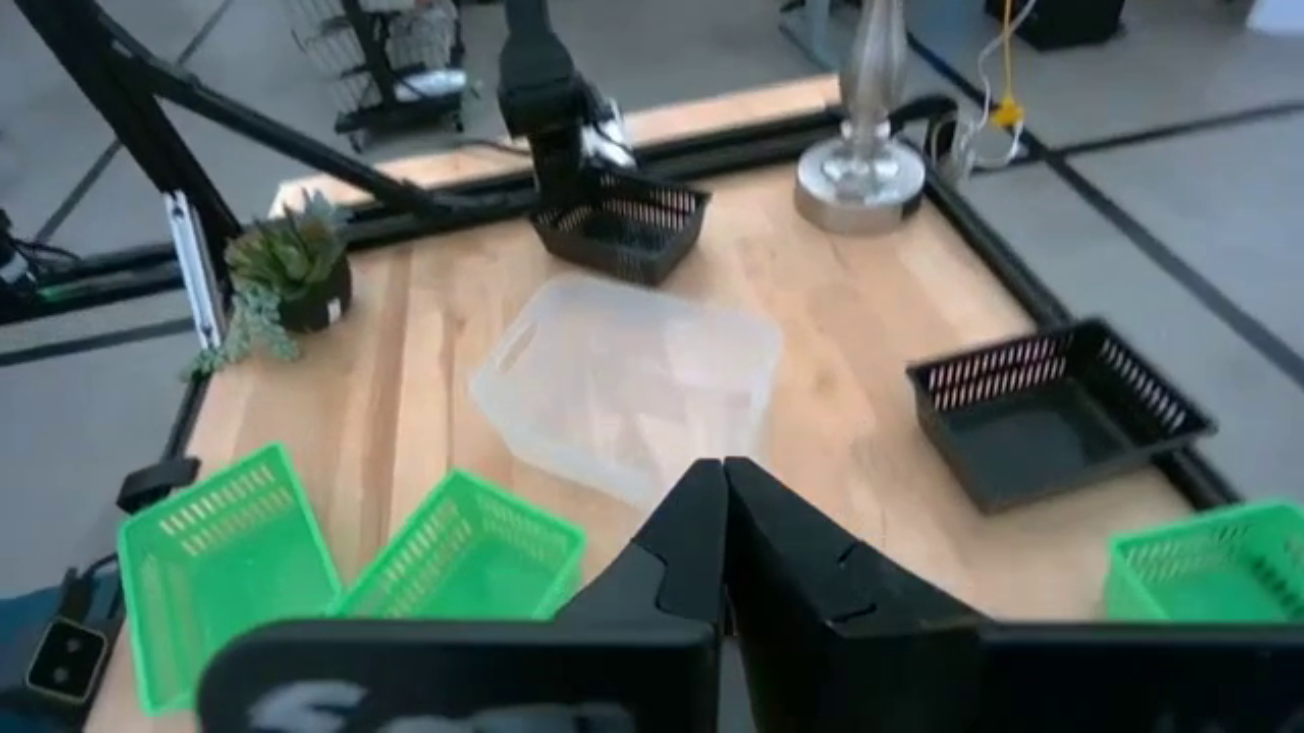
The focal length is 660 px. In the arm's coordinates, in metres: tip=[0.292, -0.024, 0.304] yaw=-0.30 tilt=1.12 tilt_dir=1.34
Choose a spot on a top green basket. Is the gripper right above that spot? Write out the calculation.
Top green basket: at (477, 562)
Where the gripper would land: below the picture
Gap right in the picture ~ -0.174 m
Gap up in the picture ~ 0.152 m
Picture right, in the arm's axes = (cos(yaw), sin(yaw)) = (cos(-0.30), sin(-0.30)) = (0.955, -0.296)
Picture up, in the arm's axes = (-sin(yaw), cos(yaw)) = (0.296, 0.955)
Move = gap right * picture right + gap up * picture up = -0.174 * (0.955, -0.296) + 0.152 * (0.296, 0.955) = (-0.121, 0.197) m
Target = tip + move = (0.292, -0.024) + (-0.121, 0.197) = (0.171, 0.173) m
Distance to move = sqrt((-0.121)**2 + 0.197**2) = 0.231 m
Lined up (within 0.02 m)? 0.231 >= 0.02, so no
